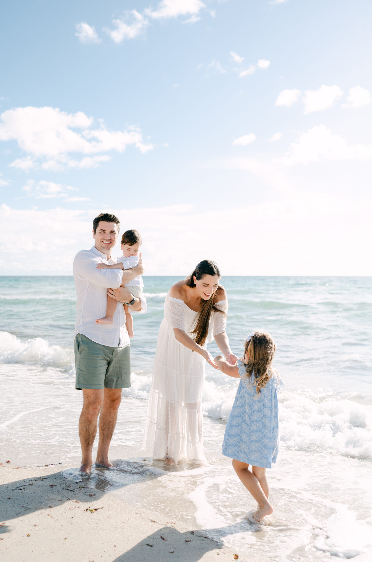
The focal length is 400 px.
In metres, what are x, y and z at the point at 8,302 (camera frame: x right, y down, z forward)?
(-11.42, 1.36, 25.86)

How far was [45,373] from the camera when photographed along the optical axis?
816cm

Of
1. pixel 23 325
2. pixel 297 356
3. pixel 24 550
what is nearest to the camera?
pixel 24 550

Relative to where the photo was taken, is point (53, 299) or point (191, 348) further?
point (53, 299)

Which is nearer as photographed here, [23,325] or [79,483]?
[79,483]

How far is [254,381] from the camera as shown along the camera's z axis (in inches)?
117

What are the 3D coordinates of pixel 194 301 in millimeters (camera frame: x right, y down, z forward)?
(77, 194, 3840)

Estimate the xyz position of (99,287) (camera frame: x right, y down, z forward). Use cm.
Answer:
(-75, 6, 350)

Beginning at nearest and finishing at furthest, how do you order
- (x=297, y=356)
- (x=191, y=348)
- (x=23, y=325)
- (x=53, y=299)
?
1. (x=191, y=348)
2. (x=297, y=356)
3. (x=23, y=325)
4. (x=53, y=299)

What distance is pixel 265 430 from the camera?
2961 millimetres

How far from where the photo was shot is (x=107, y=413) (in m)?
3.71

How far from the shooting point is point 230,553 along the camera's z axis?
248 centimetres

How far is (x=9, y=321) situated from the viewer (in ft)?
54.9

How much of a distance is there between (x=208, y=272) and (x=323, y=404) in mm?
3699

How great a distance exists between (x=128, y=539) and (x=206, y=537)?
0.52 meters

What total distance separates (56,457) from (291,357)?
6.83m

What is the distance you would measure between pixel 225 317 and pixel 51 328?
12.0 m

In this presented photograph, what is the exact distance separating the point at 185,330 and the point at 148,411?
3.28 feet

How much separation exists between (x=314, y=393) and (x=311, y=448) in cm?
220

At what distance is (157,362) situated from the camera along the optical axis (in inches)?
158

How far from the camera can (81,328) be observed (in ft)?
11.2

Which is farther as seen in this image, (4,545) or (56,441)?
(56,441)

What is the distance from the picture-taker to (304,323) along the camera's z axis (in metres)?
15.1
